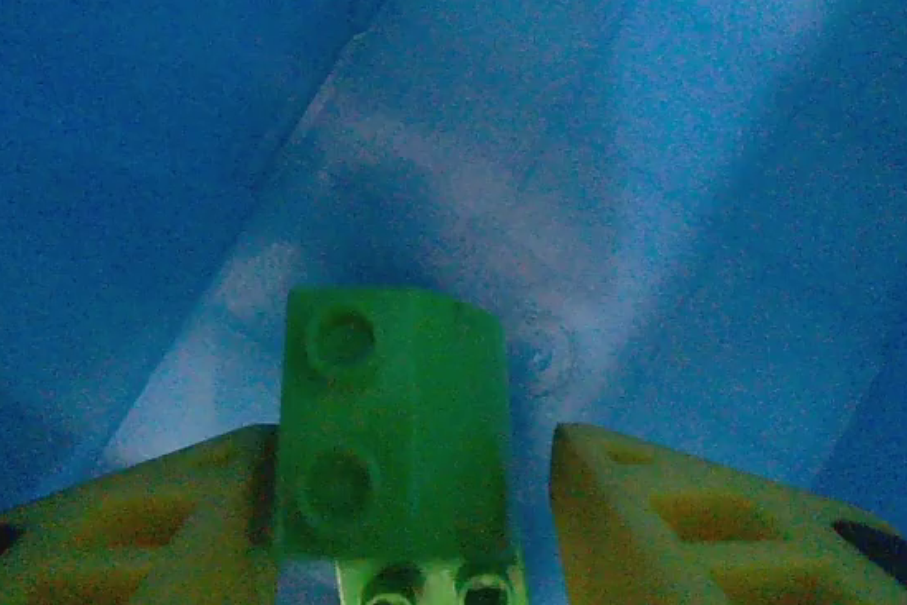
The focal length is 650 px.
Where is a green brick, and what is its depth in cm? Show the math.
Pixel: (394, 427)
Edge pixels: (394, 288), (394, 562)
Size in pixels = 562 - 288 = 274 px
Physical size ≈ 2.9 cm
Distance from the camera = focal length · physical size / size in pixels = 650 · 2.9 / 274 = 6.9 cm
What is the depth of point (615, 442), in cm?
8.2
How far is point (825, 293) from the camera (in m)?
0.132
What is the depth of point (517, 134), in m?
0.127
